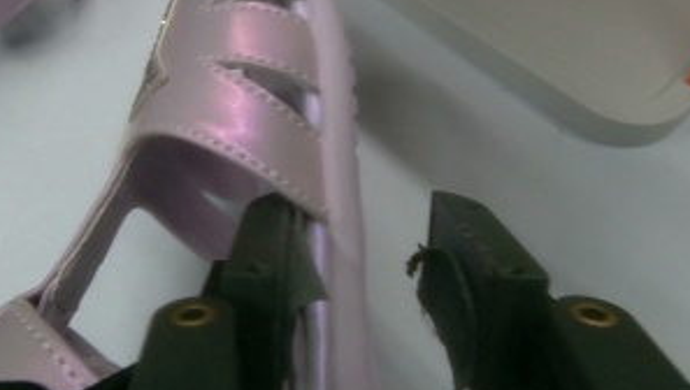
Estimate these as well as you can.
### Compute the depth of the point at x=544, y=8 in camera coordinates. Answer in a sentence.
The depth is 0.191 m.

### Compute the depth of the white lidded box at x=542, y=12 in camera coordinates. Answer in a sentence.
The depth is 0.189 m.

### Compute the depth of the point at x=640, y=24 in camera coordinates. Answer in a sentence.
The depth is 0.185 m.

### Compute the depth of the point at x=674, y=309 in camera coordinates. Answer in a sentence.
The depth is 0.145 m.

### Compute the depth of the point at x=626, y=189 in camera coordinates. Answer in a sentence.
The depth is 0.163 m.

### Compute the depth of the point at x=509, y=103 in camera coordinates. Answer in a sentence.
The depth is 0.180 m.

